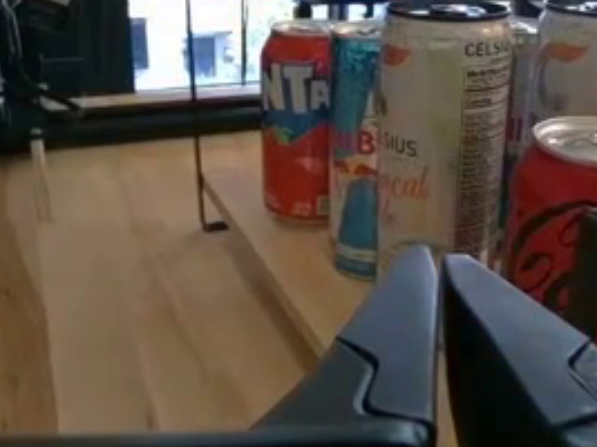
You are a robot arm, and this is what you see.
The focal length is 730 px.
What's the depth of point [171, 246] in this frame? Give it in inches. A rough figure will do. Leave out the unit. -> 21
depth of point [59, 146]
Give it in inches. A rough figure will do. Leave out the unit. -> 29
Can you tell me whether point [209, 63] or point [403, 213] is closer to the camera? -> point [403, 213]
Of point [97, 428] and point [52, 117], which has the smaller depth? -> point [97, 428]
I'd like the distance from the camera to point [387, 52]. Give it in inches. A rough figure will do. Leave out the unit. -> 12
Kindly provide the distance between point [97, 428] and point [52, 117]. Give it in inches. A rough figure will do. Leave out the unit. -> 18
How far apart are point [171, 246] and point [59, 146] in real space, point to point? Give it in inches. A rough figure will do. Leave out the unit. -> 10
